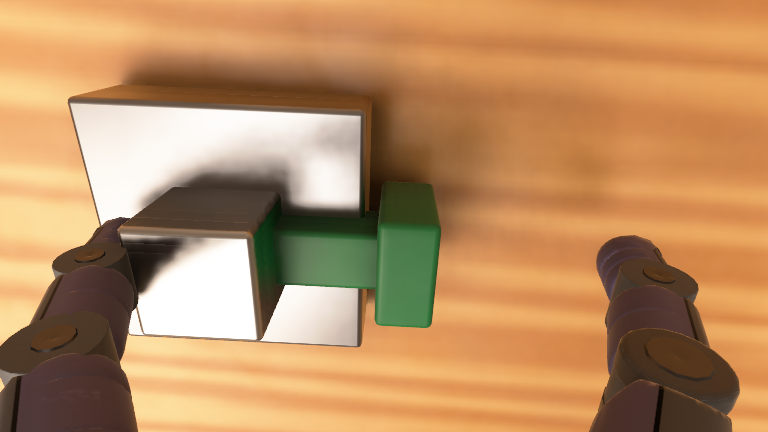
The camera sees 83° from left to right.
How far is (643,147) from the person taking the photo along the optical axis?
0.517 ft

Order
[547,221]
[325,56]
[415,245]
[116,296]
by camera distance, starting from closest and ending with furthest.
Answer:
[116,296], [415,245], [325,56], [547,221]

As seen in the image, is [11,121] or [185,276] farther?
[11,121]

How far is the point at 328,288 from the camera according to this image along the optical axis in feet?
0.505

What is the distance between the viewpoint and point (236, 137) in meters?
0.132

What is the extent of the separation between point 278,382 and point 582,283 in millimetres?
147

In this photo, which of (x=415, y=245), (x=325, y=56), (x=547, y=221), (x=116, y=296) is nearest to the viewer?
(x=116, y=296)

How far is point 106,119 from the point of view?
131mm

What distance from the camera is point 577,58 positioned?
14.6 cm

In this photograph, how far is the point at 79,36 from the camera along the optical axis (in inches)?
5.83

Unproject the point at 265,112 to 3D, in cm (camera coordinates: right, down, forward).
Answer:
(-3.5, -3.1, 12.9)

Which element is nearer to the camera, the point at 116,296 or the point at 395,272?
the point at 116,296

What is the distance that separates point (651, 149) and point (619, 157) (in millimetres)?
11

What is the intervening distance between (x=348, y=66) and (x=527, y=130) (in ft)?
0.221

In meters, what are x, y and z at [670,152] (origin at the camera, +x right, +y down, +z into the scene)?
(0.104, -0.023, 0.158)

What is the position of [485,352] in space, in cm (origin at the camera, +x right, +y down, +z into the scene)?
(4.6, 6.2, 19.9)

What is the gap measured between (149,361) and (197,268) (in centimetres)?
12.4

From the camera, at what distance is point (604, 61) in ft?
0.479

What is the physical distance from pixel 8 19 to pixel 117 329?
126 mm

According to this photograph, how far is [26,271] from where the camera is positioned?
7.44 inches

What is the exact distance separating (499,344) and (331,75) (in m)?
0.136

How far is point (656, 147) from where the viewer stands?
0.516 feet
